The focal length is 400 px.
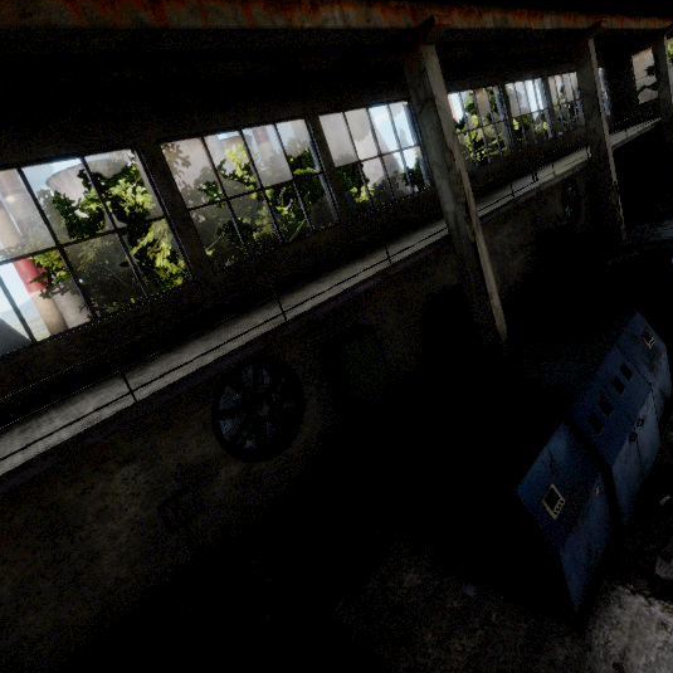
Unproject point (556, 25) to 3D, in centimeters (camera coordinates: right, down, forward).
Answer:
(602, -852, 1095)

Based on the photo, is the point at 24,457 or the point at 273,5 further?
the point at 273,5

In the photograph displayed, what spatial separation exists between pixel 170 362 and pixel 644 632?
21.8 ft

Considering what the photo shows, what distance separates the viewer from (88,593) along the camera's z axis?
257 inches

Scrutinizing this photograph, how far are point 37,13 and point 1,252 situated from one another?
12.7 metres

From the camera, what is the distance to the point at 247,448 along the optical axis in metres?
8.97

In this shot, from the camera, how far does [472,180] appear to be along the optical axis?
45.0 ft

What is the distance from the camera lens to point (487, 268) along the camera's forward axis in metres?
8.62

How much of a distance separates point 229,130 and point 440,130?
4.24 m

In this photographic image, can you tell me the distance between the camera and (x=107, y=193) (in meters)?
13.3

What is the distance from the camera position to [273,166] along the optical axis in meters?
21.5

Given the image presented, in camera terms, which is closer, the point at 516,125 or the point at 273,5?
the point at 273,5

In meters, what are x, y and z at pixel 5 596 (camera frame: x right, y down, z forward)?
(-4.83, 3.79, 5.84)

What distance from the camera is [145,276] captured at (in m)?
14.0

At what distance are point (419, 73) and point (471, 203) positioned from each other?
8.62 feet

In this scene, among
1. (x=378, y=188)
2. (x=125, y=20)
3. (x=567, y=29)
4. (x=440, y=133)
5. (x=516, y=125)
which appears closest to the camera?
(x=125, y=20)

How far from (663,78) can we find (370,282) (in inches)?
850

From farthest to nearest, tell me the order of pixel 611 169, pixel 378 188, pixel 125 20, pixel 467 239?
pixel 378 188, pixel 611 169, pixel 467 239, pixel 125 20

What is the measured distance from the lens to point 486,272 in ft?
28.2

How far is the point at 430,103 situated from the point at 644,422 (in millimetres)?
6516

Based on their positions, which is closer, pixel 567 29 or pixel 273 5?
pixel 273 5

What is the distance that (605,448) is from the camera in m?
5.51

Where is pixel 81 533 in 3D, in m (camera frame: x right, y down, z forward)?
(-4.11, 3.16, 6.44)
